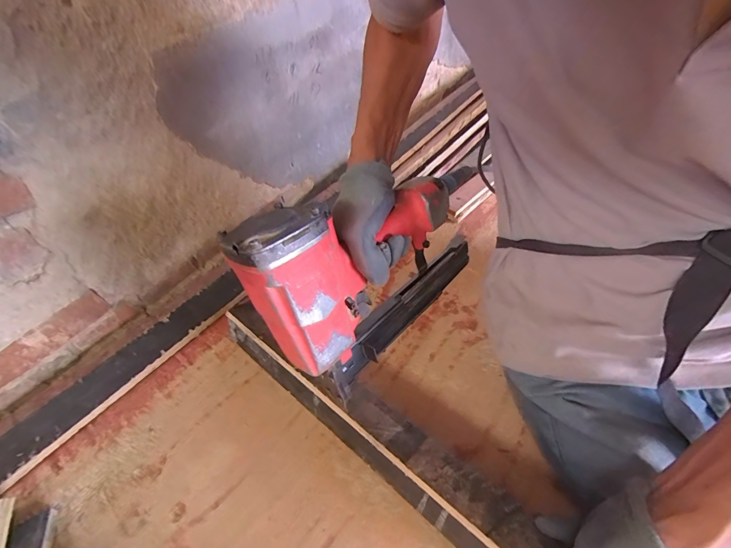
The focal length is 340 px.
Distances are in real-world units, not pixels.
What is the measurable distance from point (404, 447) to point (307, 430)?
0.144 metres

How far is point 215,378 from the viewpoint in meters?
0.504

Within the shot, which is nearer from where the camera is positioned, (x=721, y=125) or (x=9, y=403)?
(x=721, y=125)

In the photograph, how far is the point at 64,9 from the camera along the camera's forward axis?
39.1 cm

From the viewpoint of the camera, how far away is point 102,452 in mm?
453

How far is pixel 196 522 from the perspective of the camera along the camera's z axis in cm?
38.4

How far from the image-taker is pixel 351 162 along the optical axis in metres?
0.350

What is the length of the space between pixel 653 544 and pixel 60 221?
0.736 meters

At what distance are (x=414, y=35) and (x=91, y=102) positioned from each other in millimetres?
443

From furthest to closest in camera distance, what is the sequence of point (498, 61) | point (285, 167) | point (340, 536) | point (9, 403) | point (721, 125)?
point (285, 167)
point (9, 403)
point (340, 536)
point (498, 61)
point (721, 125)

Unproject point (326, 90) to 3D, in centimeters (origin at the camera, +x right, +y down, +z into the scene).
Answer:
(-9.0, -42.4, 77.2)

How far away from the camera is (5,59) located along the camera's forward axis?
1.233ft

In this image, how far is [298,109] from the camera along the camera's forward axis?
730mm

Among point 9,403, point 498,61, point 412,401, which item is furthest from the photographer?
point 9,403

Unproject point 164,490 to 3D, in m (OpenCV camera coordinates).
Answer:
(-0.248, 0.267, 0.412)

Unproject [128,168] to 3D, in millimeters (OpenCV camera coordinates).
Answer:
(-367, -164, 516)

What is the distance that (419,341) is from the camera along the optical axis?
53.2 cm

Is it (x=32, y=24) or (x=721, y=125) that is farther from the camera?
(x=32, y=24)

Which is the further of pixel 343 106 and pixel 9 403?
pixel 343 106

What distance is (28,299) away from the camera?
486mm

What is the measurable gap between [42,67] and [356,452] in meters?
0.601

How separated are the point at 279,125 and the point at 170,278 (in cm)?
38.6

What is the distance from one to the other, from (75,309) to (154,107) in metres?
0.347
